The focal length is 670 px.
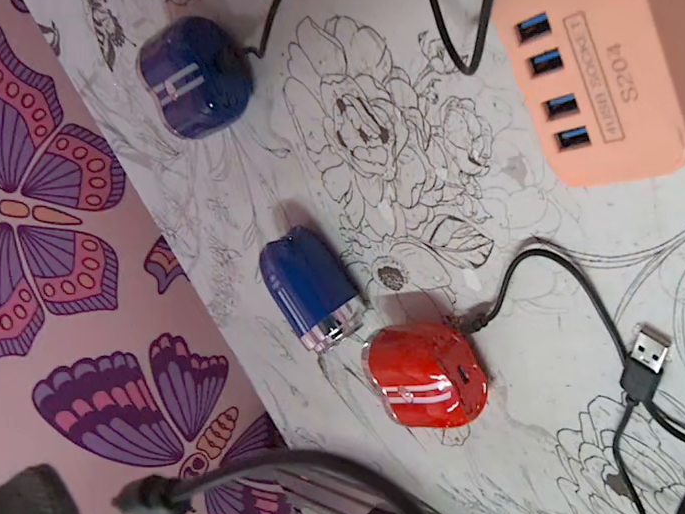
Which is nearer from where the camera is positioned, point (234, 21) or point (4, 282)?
point (234, 21)

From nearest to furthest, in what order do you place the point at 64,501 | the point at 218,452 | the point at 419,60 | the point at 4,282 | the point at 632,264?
the point at 64,501 < the point at 632,264 < the point at 419,60 < the point at 4,282 < the point at 218,452

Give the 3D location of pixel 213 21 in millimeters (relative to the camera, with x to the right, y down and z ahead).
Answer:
(-63, -114, 375)

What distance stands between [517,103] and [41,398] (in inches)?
22.98

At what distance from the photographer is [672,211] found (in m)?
0.208

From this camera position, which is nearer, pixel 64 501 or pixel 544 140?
pixel 64 501

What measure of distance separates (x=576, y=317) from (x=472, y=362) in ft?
0.254

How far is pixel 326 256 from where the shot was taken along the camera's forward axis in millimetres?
405

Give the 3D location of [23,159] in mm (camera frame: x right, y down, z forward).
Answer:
(-285, -83, 693)

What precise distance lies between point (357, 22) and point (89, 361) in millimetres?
517

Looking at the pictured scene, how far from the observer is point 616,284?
24.3cm

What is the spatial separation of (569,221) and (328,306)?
0.177m

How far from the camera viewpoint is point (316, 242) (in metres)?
0.407

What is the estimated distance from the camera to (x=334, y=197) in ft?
1.245

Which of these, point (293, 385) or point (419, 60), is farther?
point (293, 385)

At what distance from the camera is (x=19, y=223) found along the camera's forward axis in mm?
688

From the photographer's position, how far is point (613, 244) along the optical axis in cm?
23.5

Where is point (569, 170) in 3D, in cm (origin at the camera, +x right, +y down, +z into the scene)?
(6.9, -2.4, 19.5)

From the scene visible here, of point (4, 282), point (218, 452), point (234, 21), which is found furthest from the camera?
point (218, 452)

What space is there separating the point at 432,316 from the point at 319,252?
0.082 metres

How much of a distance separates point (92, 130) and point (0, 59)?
0.091 meters

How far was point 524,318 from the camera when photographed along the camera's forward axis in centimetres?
29.8

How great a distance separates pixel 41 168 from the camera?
69.9 cm
